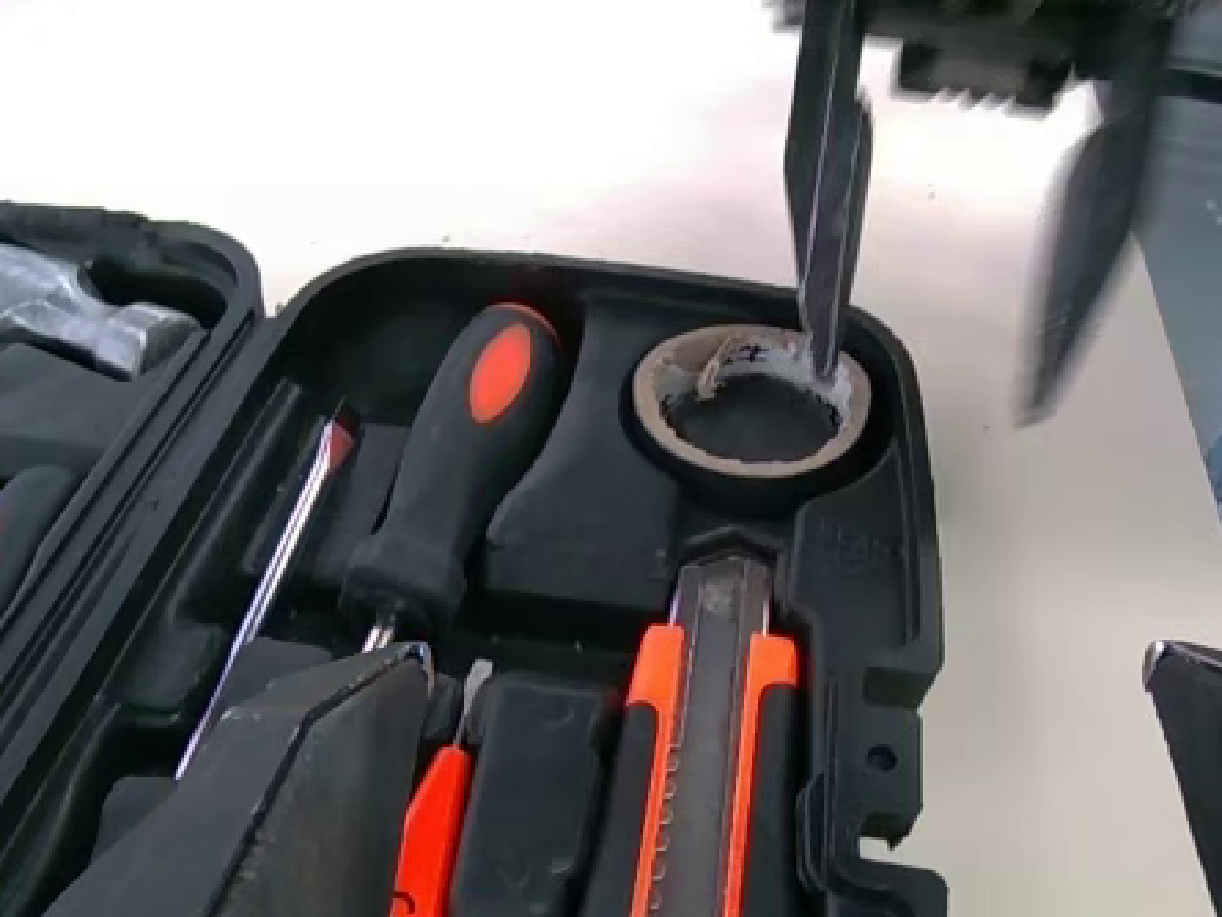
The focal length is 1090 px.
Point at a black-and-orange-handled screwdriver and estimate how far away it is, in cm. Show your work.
Location: (481, 418)
Edges: (404, 455), (497, 501)
Apparent size = √((497 - 404)² + (501 - 455)²) = 104 px
True size ≈ 2.1 cm
Depth = focal length · true size / apparent size = 1090 · 2.1 / 104 = 22.0 cm
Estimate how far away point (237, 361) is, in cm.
22.3
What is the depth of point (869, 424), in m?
0.228
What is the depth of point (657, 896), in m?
0.164
